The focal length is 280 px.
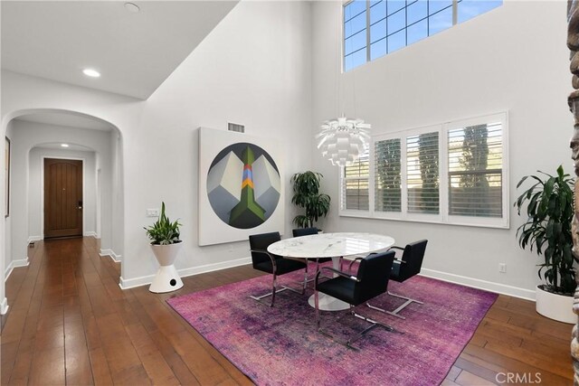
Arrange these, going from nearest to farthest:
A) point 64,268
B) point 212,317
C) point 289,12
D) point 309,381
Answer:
1. point 309,381
2. point 212,317
3. point 64,268
4. point 289,12

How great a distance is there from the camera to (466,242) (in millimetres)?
4059

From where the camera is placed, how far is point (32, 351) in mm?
2395

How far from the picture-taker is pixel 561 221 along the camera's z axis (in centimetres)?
296

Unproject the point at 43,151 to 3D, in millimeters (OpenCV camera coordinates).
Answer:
(-6487, -1099, 7332)

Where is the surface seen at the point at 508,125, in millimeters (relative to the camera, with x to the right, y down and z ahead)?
(2905, -898, 3676)

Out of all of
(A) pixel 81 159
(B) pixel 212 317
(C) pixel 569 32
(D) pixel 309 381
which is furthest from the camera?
(A) pixel 81 159

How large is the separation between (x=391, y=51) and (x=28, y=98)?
5.43m

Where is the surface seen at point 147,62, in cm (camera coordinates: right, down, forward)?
(-150, -138, 294)

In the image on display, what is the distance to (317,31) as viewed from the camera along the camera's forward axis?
6.42 meters

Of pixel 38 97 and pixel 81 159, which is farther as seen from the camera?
pixel 81 159

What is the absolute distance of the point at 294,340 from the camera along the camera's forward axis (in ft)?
8.39

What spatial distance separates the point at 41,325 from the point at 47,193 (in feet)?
21.8

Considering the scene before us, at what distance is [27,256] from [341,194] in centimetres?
630

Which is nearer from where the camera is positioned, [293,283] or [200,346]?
[200,346]

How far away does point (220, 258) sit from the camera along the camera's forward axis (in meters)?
4.94

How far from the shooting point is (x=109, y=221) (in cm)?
591

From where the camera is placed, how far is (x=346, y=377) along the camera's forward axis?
2043 mm

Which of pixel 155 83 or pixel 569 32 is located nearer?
pixel 569 32

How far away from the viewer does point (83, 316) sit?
3.05m

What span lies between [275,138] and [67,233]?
7021 mm

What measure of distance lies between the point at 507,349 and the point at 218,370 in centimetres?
243

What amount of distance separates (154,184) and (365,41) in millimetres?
4828
